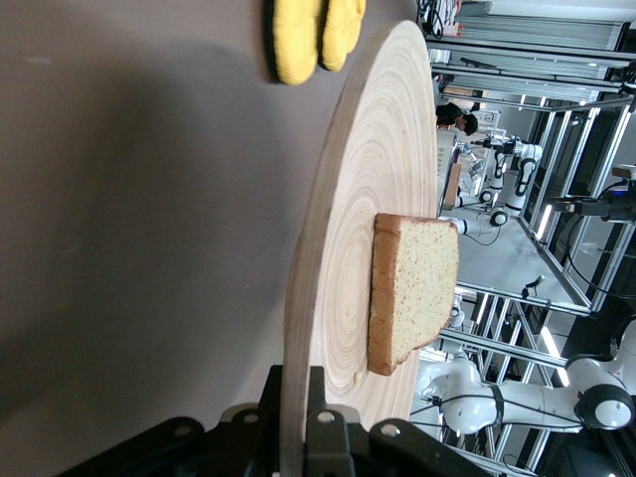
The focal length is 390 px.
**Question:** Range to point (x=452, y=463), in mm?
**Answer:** I'd estimate 95 mm.

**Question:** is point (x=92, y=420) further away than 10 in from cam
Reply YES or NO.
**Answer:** NO

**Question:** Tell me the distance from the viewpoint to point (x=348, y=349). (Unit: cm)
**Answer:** The camera is 20.3 cm from point (x=348, y=349).

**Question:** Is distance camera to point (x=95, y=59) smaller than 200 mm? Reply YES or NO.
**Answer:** YES

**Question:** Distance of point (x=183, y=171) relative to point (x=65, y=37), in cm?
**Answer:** approx 9.4 cm

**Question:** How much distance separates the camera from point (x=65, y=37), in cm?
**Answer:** Roughly 14.3 cm from the viewpoint.

